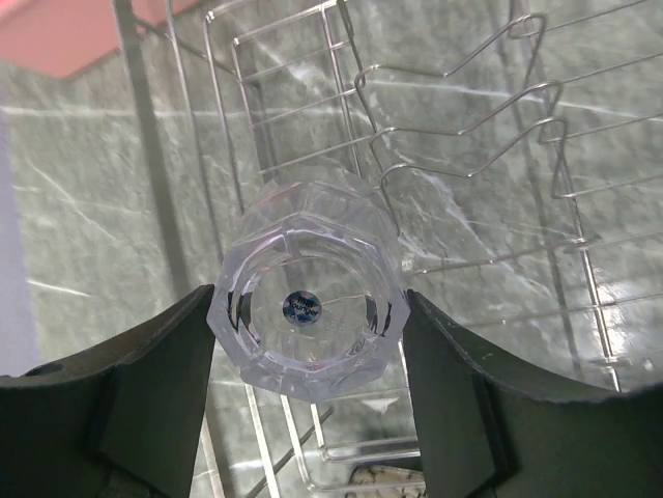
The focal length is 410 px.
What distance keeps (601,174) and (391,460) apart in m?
0.221

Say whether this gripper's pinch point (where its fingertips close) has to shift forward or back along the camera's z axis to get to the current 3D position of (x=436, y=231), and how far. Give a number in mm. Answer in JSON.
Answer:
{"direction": "forward", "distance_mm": 112}

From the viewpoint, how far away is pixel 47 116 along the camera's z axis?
1.098ft

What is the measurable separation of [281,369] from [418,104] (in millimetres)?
198

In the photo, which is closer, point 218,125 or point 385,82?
point 385,82

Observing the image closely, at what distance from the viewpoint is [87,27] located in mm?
278

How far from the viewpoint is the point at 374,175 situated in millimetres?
270

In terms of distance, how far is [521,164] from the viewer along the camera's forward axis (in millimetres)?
247

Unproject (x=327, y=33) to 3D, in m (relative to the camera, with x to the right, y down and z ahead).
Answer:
(-0.001, -0.148, 0.274)

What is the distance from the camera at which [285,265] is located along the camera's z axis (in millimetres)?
135

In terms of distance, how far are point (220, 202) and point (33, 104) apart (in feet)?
0.638

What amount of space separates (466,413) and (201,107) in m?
0.289

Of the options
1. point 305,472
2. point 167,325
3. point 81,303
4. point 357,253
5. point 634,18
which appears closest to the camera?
point 167,325

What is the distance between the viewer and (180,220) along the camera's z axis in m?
0.306

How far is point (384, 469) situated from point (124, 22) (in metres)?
0.351

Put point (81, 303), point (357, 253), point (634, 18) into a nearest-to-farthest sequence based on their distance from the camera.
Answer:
point (357, 253) → point (634, 18) → point (81, 303)

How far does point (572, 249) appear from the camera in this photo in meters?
0.242

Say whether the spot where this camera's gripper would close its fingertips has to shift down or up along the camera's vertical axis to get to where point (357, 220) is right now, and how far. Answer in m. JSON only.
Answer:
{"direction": "up", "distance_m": 0.029}

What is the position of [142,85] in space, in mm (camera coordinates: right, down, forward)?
(-145, -128, 311)

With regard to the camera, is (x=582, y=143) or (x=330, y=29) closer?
(x=582, y=143)

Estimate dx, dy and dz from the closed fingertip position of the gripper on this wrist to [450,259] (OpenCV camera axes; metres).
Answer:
(0.083, -0.012, 0.110)

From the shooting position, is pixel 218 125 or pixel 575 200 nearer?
pixel 575 200

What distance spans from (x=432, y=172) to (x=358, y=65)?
87 mm

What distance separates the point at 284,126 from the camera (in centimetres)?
28.4

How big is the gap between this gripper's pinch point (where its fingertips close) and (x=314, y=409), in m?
0.165

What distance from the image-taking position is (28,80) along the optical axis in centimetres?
33.8

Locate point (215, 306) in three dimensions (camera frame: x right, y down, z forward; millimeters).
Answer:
(-36, 18, 130)
